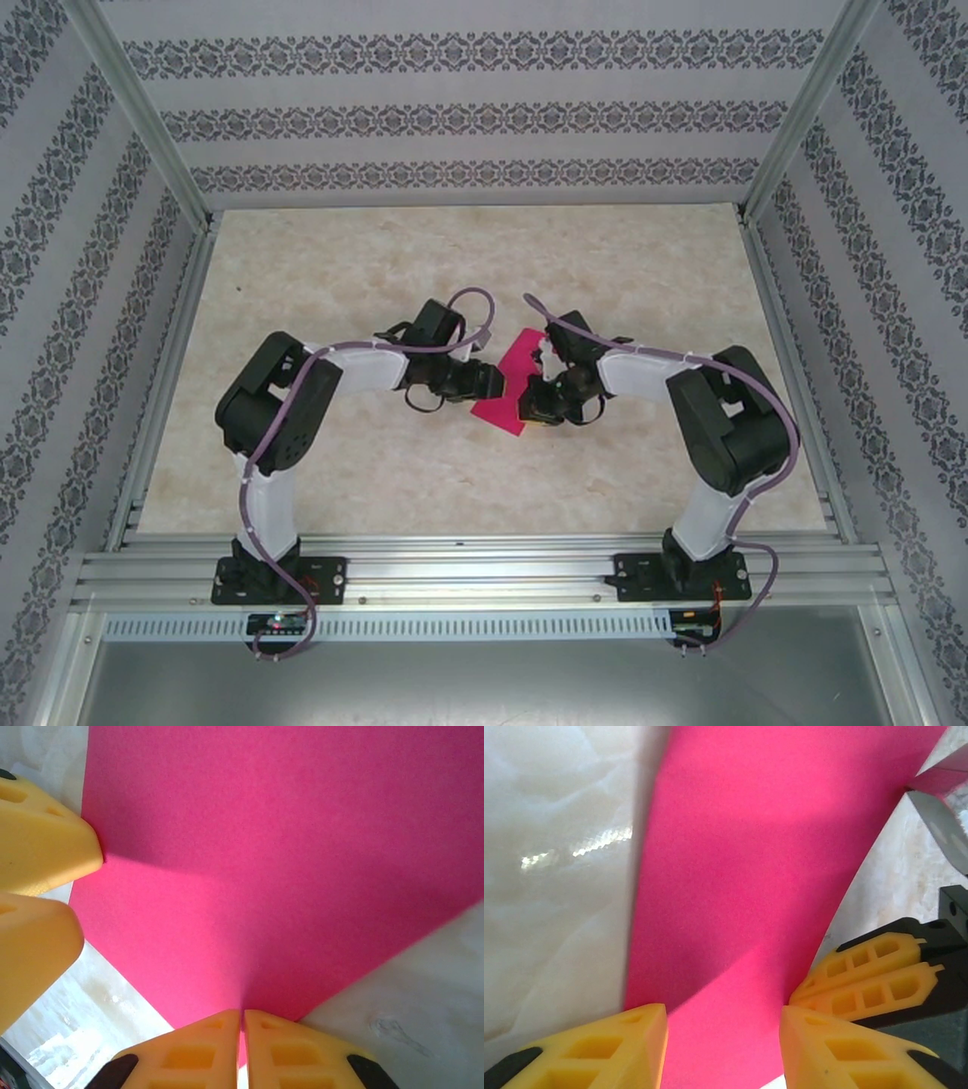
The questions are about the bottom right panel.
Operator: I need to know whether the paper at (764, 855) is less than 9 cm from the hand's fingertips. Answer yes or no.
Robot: yes
